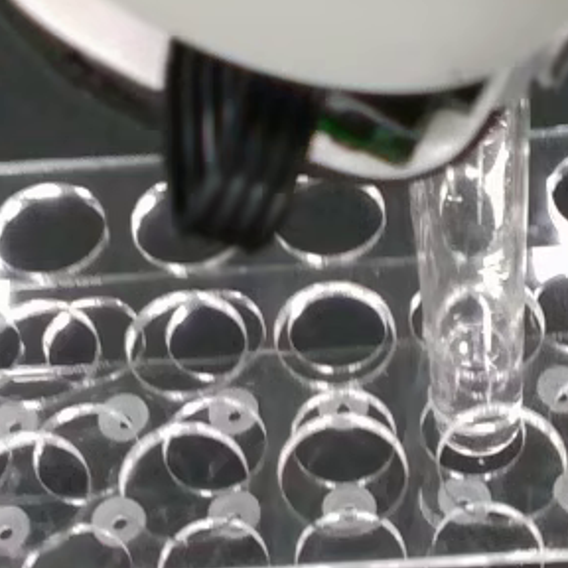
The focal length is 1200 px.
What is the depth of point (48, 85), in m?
0.32
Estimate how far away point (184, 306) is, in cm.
20.9
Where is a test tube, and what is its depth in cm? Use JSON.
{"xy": [468, 206], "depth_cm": 17.4}
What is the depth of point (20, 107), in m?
0.32
